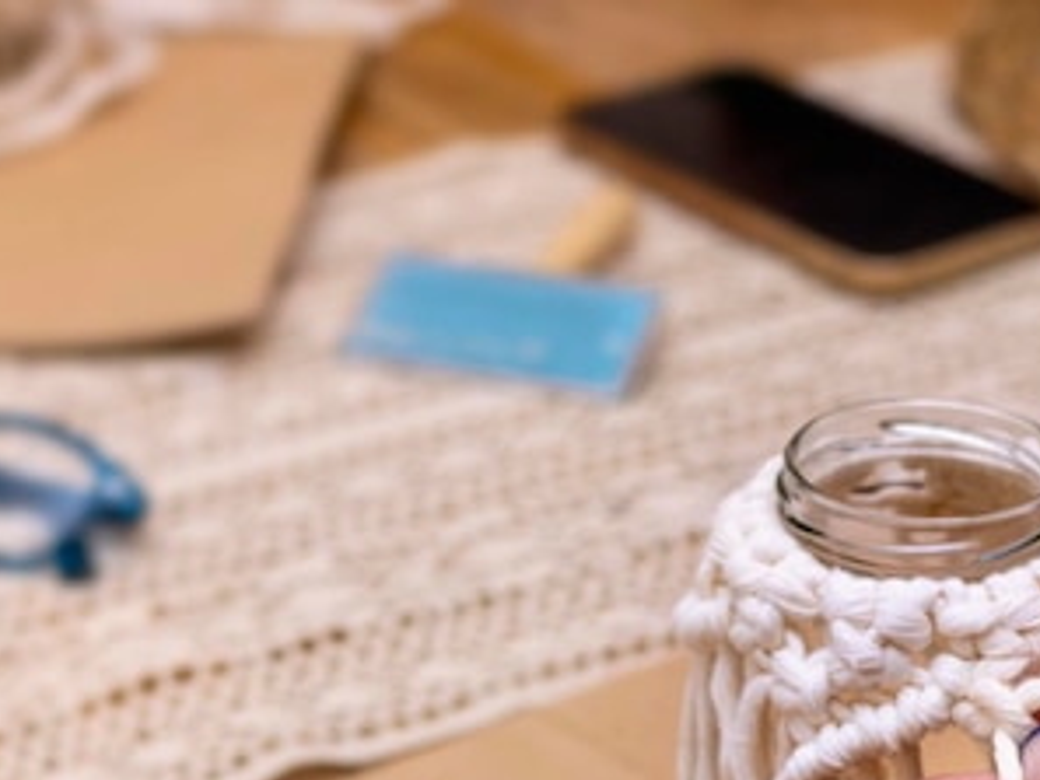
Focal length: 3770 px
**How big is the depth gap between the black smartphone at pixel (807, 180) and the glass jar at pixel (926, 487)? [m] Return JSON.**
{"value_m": 0.389}

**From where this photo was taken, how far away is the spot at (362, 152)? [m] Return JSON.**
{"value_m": 1.244}

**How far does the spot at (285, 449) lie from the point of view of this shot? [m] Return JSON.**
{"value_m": 1.061}

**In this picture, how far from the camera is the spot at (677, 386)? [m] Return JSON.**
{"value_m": 1.087}

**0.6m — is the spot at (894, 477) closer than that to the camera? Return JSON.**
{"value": false}

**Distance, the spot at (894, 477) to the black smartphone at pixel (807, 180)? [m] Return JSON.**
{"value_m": 0.407}

